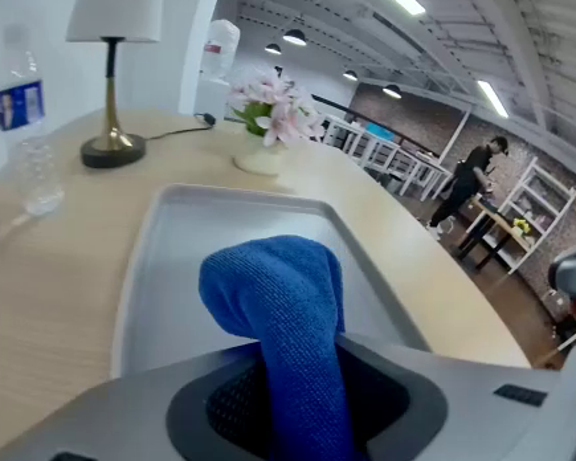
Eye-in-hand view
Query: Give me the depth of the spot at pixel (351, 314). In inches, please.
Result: 7.6in
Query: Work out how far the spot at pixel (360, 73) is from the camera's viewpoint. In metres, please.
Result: 5.164m
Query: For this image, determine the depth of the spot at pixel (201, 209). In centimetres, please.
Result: 25.0cm
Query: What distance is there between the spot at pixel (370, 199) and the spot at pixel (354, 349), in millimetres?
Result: 475mm
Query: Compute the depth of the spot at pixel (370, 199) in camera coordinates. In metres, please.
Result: 0.497m
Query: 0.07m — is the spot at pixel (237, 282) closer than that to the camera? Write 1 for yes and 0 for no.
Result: 0
